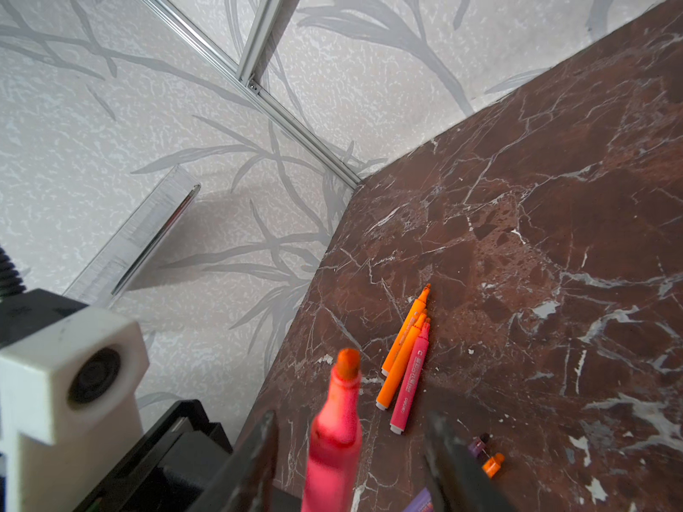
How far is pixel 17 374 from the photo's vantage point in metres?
0.09

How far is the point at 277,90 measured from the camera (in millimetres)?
749

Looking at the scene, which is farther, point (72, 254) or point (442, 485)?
point (72, 254)

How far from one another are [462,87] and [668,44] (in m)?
0.29

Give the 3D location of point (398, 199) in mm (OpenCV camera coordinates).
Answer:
(119, -110, 595)

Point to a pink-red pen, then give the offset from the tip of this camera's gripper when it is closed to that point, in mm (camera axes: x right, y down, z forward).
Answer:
(410,381), offset (75, 79, 223)

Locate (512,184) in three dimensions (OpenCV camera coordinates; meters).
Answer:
(0.219, -0.086, 0.365)

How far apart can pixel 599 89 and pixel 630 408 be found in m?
0.33

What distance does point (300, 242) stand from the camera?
804mm

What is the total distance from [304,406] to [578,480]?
37.5cm

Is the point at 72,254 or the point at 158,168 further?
the point at 158,168

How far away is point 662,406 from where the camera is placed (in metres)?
0.17

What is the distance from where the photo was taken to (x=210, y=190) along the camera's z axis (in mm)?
698

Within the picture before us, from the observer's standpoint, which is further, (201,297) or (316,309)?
(201,297)

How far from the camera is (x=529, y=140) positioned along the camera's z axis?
382mm

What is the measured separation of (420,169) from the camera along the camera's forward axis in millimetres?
584

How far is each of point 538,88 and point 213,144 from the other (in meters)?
0.67

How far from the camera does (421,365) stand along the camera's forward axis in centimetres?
32.4
